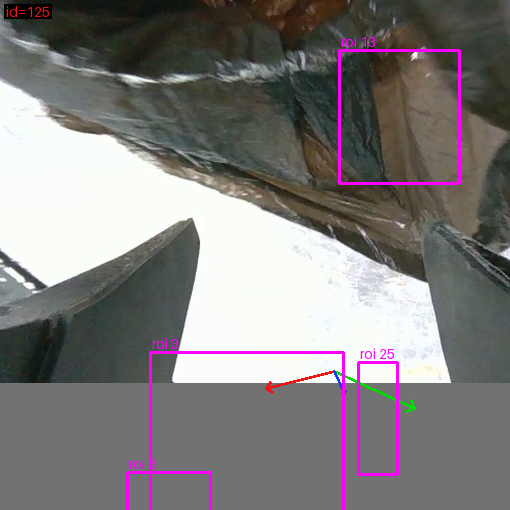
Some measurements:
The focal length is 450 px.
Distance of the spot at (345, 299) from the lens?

about 33.0 cm

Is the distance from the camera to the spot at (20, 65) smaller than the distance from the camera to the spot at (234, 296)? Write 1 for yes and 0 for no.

1

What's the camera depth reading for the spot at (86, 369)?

about 8.3 cm

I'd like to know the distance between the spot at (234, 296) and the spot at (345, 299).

about 8.2 cm

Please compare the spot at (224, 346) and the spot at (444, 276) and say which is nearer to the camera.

the spot at (444, 276)

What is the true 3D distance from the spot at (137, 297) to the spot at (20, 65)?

about 6.9 cm

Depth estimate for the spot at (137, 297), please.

about 10.4 cm

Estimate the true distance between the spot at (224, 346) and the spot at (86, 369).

about 26.9 cm

